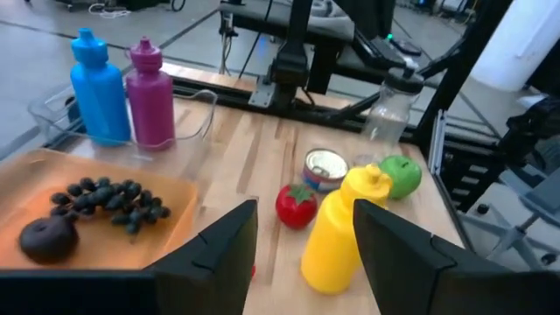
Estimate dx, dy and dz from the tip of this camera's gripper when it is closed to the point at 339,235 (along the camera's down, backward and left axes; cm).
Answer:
(6.2, -19.4, -5.2)

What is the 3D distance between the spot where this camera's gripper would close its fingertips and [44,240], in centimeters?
35.9

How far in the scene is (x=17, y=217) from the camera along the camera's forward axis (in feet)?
1.27

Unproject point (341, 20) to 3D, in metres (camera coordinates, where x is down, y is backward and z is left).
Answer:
(-0.454, -0.916, -0.193)

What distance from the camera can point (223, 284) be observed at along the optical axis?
0.06 m

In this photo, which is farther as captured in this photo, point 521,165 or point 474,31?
point 521,165

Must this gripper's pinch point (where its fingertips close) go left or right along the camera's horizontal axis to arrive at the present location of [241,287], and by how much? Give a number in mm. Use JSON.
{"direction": "left", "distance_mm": 22}

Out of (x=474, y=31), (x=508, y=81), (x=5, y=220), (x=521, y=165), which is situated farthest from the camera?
(x=508, y=81)

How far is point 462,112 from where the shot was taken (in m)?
3.24

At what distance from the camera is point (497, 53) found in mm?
3850

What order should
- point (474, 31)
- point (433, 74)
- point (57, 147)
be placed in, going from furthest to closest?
point (433, 74) > point (474, 31) > point (57, 147)

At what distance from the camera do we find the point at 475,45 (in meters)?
0.57

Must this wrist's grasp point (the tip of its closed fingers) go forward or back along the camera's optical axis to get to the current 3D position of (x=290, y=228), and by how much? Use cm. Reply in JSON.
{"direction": "forward", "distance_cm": 34.3}

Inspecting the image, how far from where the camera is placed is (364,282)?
401 mm

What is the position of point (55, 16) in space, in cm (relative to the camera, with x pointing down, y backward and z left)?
(-180.2, -350.9, 284.0)

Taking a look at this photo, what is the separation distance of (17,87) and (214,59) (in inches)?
70.70

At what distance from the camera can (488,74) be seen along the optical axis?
4.01 m

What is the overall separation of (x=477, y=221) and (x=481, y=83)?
11.202 ft

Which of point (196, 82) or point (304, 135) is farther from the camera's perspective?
point (196, 82)

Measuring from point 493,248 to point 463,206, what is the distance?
3.450 ft

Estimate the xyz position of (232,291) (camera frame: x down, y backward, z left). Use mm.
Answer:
(33, -70, 12)

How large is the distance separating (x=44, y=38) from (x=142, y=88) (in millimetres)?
3562

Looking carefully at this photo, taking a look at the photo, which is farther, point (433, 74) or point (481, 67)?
point (481, 67)

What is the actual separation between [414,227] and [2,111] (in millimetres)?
2738

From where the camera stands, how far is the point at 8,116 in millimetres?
1903

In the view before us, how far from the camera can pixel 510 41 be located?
370.7 cm

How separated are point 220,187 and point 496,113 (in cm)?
399.4
